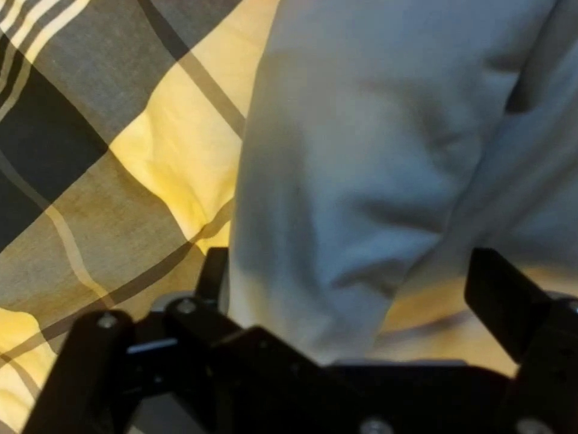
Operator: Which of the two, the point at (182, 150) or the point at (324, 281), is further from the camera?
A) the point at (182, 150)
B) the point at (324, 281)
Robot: A)
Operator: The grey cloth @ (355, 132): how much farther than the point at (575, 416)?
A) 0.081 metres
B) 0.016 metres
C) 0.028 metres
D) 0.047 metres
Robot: A)
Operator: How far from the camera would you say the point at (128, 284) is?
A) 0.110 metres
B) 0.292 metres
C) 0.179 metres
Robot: B)
